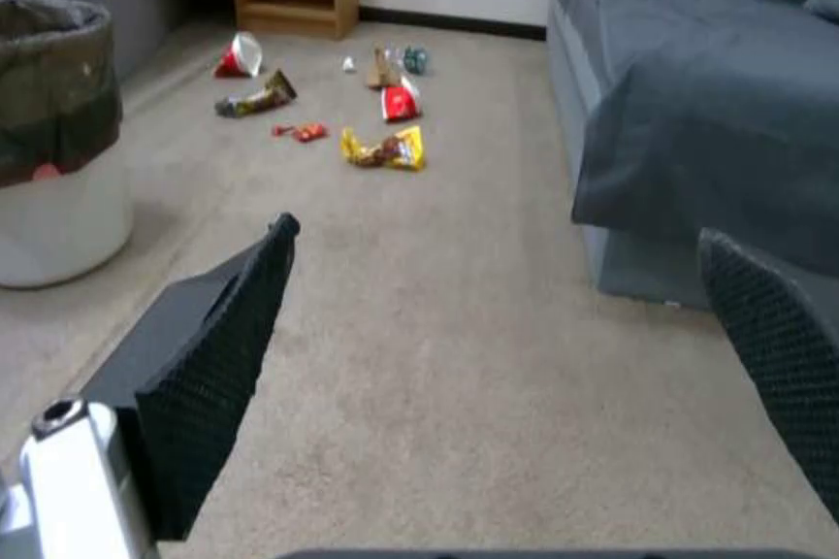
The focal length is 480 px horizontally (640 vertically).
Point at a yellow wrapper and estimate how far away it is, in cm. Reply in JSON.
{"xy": [402, 151], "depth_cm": 103.1}
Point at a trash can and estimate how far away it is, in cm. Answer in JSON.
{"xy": [62, 180], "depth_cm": 62.9}
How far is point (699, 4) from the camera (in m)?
0.94
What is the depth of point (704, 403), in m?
0.59
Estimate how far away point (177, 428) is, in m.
0.07
